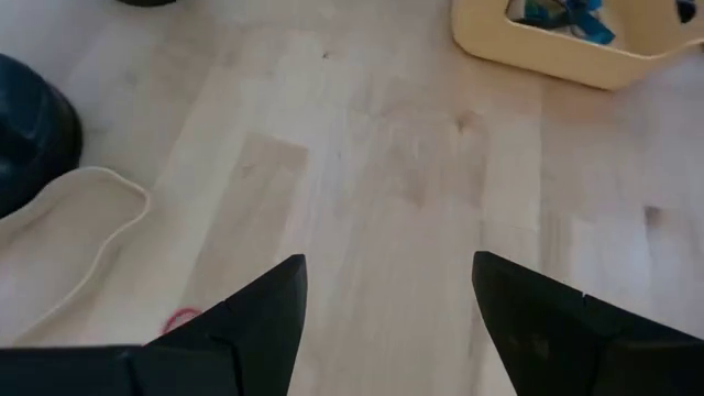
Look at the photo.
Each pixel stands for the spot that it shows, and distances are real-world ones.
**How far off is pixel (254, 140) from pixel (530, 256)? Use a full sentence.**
The Euclidean distance from pixel (530, 256) to pixel (254, 140) measures 226 mm.

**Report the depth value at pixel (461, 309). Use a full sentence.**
From the lens, pixel (461, 309) is about 245 mm away.

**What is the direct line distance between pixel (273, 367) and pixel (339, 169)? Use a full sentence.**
Pixel (273, 367) and pixel (339, 169) sit about 204 mm from each other.

